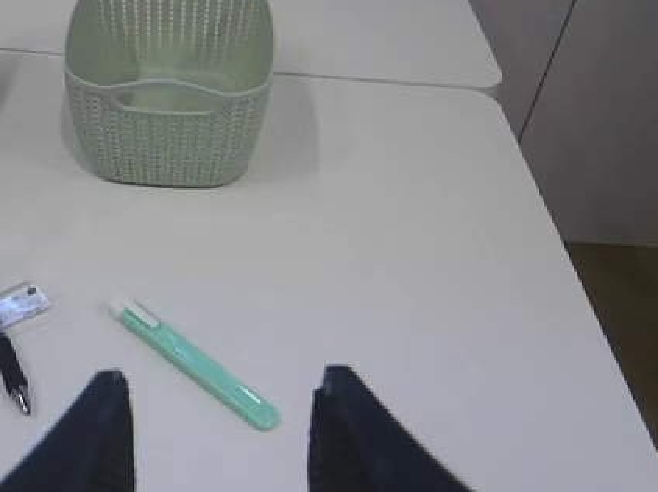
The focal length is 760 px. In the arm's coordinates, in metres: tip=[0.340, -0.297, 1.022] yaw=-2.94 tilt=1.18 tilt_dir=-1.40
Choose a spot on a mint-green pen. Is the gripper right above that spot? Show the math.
Mint-green pen: at (137, 321)
Where the gripper would land: below the picture
Gap right in the picture ~ -0.022 m
Gap up in the picture ~ 0.216 m
Picture right, in the arm's axes = (cos(yaw), sin(yaw)) = (cos(-2.94), sin(-2.94)) = (-0.980, -0.200)
Picture up, in the arm's axes = (-sin(yaw), cos(yaw)) = (0.200, -0.980)
Move = gap right * picture right + gap up * picture up = -0.022 * (-0.980, -0.200) + 0.216 * (0.200, -0.980) = (0.065, -0.207) m
Target = tip + move = (0.340, -0.297) + (0.065, -0.207) = (0.405, -0.504) m
Length of the move = sqrt(0.065**2 + (-0.207)**2) = 0.217 m
Lined up (within 0.02 m)? 0.217 >= 0.02, so no
